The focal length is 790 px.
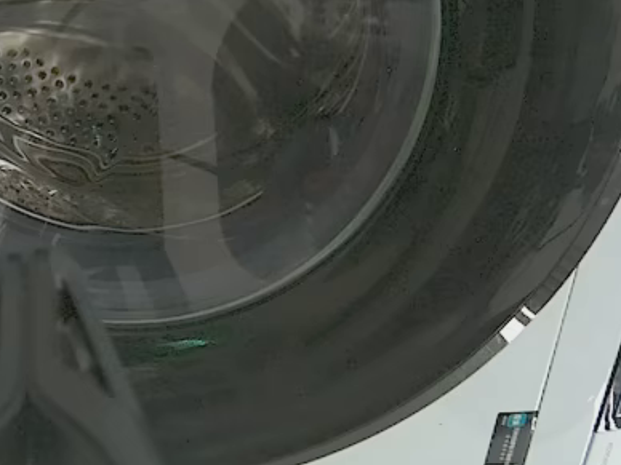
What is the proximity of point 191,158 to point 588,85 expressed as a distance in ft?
0.58

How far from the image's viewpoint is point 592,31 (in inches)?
13.91

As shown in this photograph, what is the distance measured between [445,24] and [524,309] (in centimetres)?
13.7

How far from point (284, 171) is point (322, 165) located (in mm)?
19

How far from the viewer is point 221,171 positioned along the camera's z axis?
1.355 feet

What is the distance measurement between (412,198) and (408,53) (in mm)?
68

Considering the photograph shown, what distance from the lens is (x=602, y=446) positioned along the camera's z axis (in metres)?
0.56

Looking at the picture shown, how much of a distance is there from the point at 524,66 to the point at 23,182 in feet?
0.79

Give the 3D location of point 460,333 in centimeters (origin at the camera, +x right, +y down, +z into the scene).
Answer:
(6.6, 4.7, 41.8)

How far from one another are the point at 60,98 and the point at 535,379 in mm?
307

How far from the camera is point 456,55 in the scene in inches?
14.72

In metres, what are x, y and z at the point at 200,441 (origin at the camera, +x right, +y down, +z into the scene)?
(-0.058, 0.111, 0.431)

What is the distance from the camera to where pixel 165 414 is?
425 millimetres

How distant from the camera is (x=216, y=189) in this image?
0.42 metres

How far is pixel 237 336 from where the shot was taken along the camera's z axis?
42.1 centimetres

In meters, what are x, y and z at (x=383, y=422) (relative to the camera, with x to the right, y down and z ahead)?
(0.032, 0.095, 0.438)

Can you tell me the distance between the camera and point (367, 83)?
1.287 ft

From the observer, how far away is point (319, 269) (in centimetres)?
41.8
